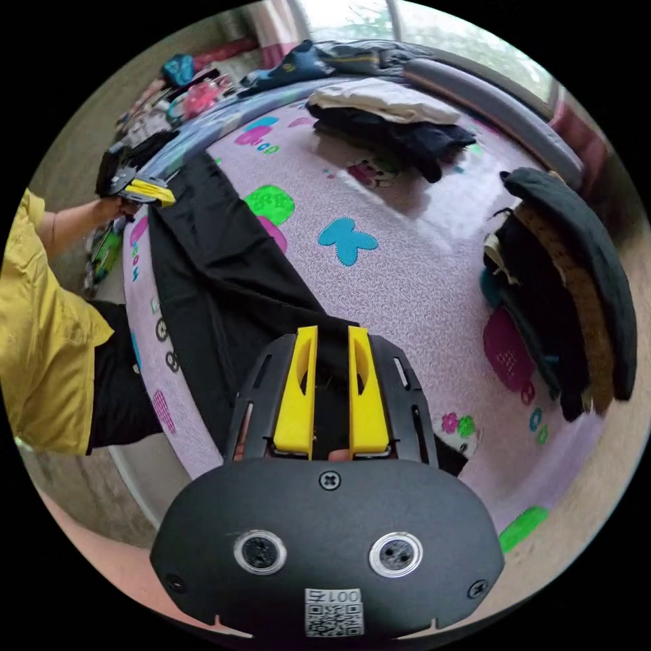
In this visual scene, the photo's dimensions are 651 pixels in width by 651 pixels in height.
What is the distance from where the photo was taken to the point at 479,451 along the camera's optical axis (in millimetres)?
223

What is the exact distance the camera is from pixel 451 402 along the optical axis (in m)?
0.246

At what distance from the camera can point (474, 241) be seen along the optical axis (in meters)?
0.274

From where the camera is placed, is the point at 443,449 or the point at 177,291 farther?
the point at 177,291

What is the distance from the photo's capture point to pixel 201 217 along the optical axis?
35.5 centimetres

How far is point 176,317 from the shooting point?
1.066ft

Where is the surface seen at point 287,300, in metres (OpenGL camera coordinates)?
(-0.063, 0.051, -0.304)

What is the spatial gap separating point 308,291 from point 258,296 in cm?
8.4

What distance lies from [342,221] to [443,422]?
15.09 inches

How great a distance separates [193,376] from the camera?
1.008 ft

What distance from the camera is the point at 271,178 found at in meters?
0.361

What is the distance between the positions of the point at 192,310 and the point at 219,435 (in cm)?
24.3

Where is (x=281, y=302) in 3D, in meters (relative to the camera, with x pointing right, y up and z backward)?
(-0.074, 0.048, -0.300)

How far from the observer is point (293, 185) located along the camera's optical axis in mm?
347

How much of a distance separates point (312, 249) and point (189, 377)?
0.334 meters

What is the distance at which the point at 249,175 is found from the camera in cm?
37.6

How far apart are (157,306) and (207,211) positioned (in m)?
0.260

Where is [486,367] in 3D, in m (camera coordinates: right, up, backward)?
(0.261, -0.058, -0.244)

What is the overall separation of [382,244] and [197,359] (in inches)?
15.58

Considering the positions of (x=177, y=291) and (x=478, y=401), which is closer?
(x=478, y=401)
